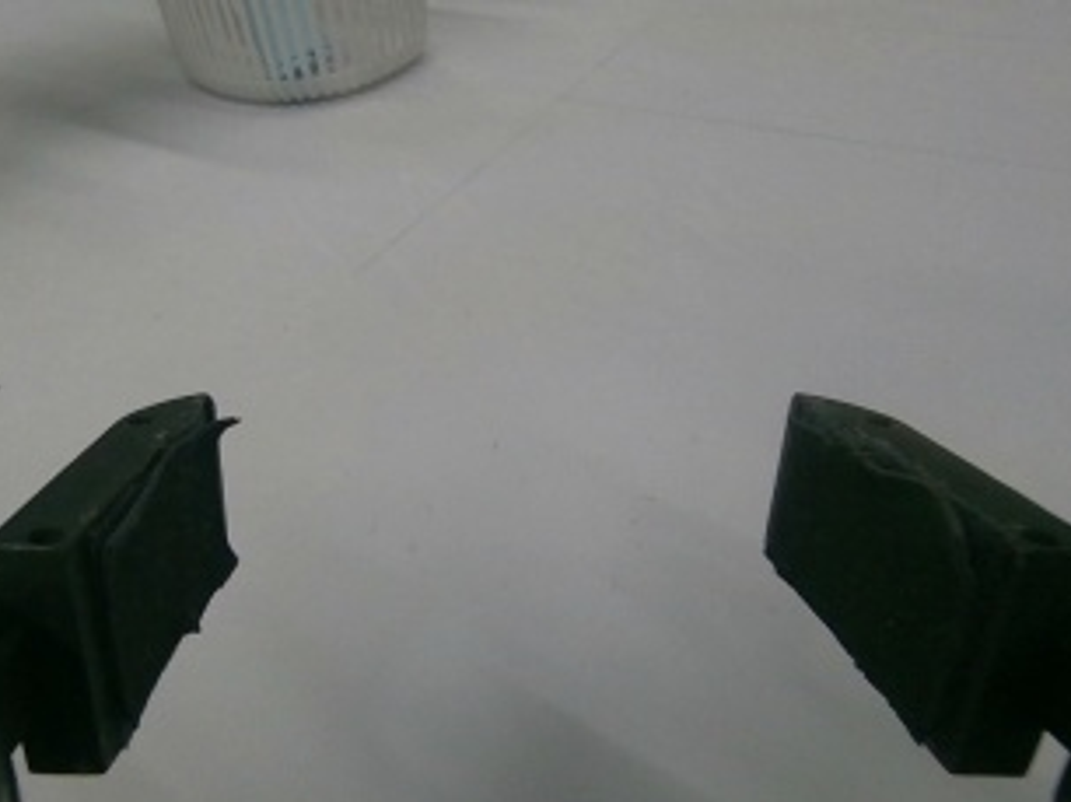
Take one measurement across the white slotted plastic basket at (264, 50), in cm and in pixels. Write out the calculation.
Actual size ≈ 11.1 cm
Edge pixels: (176, 50), (421, 50)
Apparent size = 421 - 176 = 245 px
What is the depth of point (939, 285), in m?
0.20
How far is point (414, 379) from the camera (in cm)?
19.9
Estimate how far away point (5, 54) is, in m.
0.43
